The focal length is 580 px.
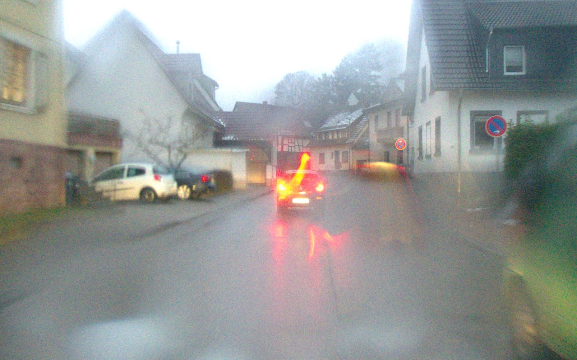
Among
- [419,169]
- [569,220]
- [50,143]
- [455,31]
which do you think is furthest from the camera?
[419,169]

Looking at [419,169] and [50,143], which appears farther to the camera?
[419,169]

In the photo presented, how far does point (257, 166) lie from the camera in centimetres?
5015

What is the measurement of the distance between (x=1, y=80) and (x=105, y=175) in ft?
24.4

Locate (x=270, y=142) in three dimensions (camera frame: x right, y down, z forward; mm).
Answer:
(-1449, -2888, 46221)

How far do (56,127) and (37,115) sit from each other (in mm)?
954

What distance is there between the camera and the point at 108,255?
9466mm

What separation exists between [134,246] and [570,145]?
8401 millimetres

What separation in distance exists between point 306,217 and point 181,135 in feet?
55.5

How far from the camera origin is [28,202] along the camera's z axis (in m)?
14.9

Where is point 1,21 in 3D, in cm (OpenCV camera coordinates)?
(-689, -365, 1382)

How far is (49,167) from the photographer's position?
1588 cm

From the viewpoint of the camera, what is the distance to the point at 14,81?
1495cm

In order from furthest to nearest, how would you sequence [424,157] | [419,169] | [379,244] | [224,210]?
1. [419,169]
2. [424,157]
3. [224,210]
4. [379,244]

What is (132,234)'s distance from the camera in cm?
1250

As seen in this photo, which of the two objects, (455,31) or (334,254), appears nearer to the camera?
(334,254)

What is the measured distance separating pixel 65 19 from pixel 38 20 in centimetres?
123

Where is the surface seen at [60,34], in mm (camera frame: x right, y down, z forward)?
(-6497, -3944, 16378)

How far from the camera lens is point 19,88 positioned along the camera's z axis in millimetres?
15158

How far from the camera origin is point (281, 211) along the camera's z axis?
18.7m

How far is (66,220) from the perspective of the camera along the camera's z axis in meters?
13.5

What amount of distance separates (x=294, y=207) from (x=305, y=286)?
10990 mm

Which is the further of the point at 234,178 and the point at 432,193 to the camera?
the point at 234,178
